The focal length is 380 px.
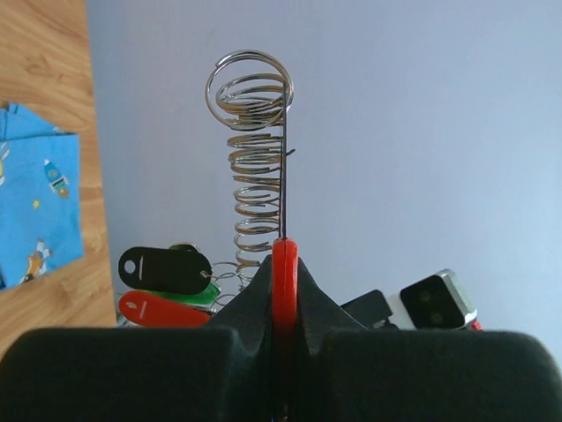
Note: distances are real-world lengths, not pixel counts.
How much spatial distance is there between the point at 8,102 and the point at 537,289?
973 millimetres

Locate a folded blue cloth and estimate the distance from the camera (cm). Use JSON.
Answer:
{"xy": [24, 199], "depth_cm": 45.1}

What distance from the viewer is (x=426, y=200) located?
30.02 inches

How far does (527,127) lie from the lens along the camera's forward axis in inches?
29.34

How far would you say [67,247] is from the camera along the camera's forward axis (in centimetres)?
52.3

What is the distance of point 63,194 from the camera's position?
1.702 ft

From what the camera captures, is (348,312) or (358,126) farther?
(358,126)

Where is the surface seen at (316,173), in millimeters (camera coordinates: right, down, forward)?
(70, -74, 754)

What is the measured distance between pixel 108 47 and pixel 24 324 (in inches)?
20.17

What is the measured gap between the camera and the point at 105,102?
0.725 meters

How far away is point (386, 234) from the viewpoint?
771mm

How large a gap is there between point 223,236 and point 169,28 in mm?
406

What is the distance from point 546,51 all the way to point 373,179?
0.415 m

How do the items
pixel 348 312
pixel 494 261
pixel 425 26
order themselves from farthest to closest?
pixel 494 261 > pixel 425 26 > pixel 348 312

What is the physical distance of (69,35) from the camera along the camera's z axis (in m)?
0.591

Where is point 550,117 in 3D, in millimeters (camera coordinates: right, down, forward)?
(537, -185, 743)

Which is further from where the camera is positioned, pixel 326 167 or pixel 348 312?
pixel 326 167

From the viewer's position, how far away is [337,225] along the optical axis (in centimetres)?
76.7
